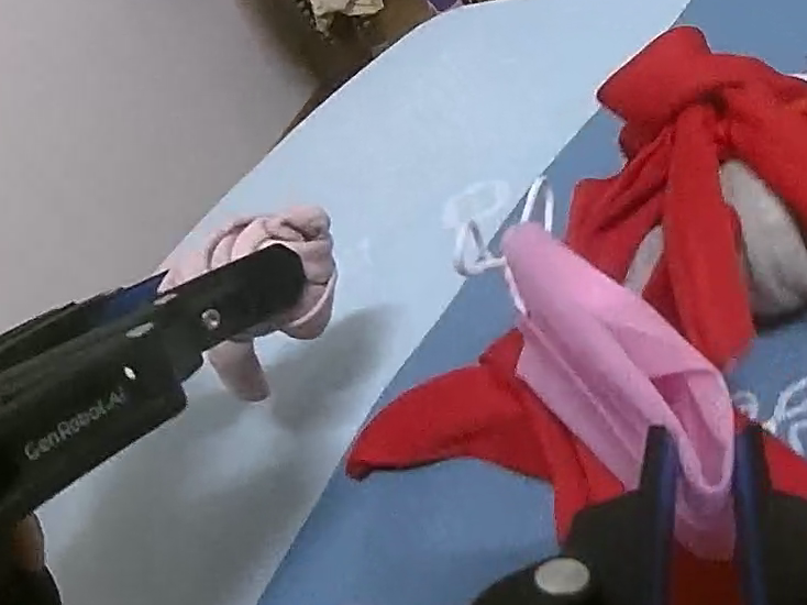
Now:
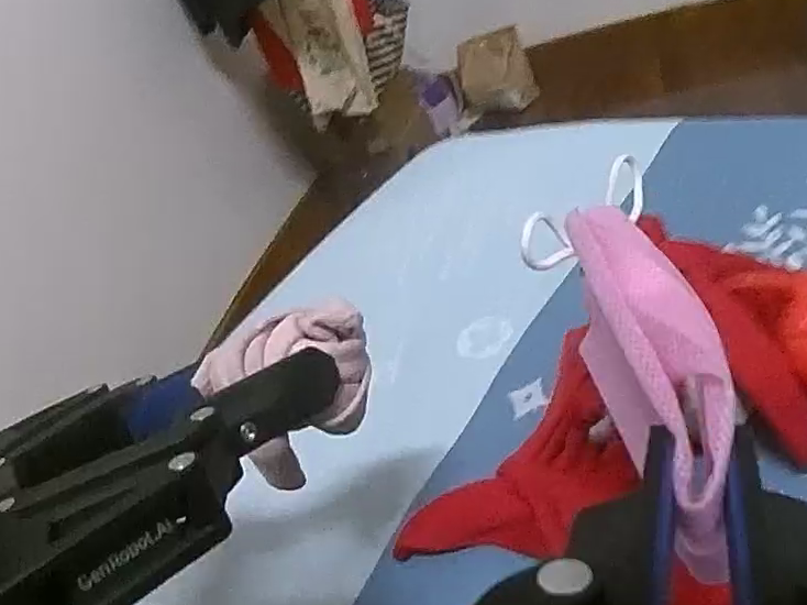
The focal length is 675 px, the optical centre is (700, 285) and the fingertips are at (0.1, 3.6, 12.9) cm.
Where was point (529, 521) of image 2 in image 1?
[522, 423]
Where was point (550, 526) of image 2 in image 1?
[547, 434]
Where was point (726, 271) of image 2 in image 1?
[791, 93]
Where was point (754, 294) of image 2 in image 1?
out of view
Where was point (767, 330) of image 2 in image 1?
out of view
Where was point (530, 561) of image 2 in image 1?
[524, 495]
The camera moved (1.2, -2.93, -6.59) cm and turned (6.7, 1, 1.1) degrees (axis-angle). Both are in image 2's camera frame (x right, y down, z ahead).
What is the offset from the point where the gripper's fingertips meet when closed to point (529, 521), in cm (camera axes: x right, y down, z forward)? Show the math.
Match in image 1: (522, 423)
Lens distortion: too large to triangulate
Depth by eye: about 23.9 cm
Right of the camera: about -6.5 cm
Down from the camera: about 9.0 cm
Offset = (right, down, depth) - fingertips = (-6.5, 9.0, 23.9) - (0.1, 3.6, 12.9) = (-6.6, 5.4, 11.0) cm
Between the fingers? no
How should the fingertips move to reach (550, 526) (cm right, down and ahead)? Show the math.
Match in image 1: (547, 434)
Lens distortion: too large to triangulate
Depth by eye: about 23.2 cm
Right of the camera: about -5.5 cm
Down from the camera: about 8.8 cm
Offset = (right, down, depth) - fingertips = (-5.5, 8.8, 23.2) - (0.1, 3.6, 12.9) = (-5.6, 5.2, 10.3) cm
Between the fingers? no
